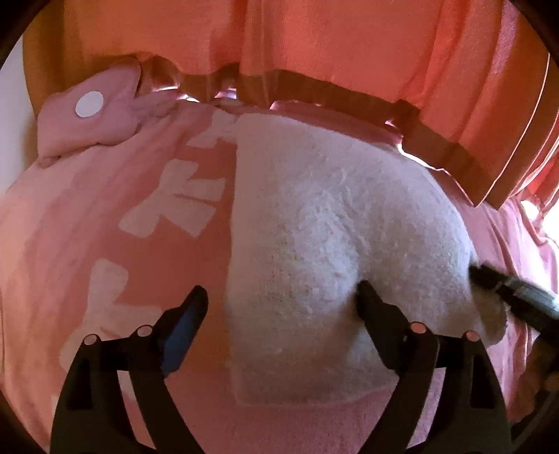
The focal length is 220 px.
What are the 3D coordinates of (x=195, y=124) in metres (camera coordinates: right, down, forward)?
(-0.130, -0.160, 0.288)

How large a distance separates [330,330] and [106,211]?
231 mm

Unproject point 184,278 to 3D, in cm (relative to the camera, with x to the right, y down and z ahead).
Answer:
(-7.3, 3.9, 15.2)

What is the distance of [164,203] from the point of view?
19.2cm

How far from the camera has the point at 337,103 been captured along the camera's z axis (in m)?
0.353

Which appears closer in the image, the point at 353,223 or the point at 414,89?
the point at 353,223

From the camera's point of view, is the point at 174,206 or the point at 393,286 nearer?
the point at 393,286

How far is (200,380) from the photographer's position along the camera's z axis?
109mm

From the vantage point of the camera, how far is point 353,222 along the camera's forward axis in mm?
125

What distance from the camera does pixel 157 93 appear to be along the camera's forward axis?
0.925 feet

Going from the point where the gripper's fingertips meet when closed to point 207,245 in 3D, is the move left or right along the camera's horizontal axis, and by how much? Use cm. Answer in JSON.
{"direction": "left", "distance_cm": 6.1}

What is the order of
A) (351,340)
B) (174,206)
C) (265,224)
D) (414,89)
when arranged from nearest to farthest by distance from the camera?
(351,340)
(265,224)
(174,206)
(414,89)

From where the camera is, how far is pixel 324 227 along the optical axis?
0.120 metres

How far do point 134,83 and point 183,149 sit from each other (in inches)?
7.23

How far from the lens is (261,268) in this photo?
10.8cm

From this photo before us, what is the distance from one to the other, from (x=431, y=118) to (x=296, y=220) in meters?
0.367

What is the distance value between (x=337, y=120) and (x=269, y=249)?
35.7 cm

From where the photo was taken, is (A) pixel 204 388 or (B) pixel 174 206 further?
(B) pixel 174 206

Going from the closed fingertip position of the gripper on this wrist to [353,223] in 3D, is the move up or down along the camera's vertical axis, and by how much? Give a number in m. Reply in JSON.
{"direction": "up", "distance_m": 0.038}

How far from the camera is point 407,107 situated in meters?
0.317

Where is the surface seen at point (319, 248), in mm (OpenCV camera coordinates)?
(21, 11, 113)

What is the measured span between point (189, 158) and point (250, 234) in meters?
0.180

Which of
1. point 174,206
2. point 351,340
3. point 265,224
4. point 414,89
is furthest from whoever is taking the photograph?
point 414,89

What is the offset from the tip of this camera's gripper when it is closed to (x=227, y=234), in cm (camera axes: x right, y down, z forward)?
(-4.5, -2.9, 5.3)

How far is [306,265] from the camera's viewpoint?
4.24 inches

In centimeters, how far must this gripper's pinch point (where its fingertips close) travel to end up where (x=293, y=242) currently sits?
3.3

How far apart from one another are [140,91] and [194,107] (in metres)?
0.112
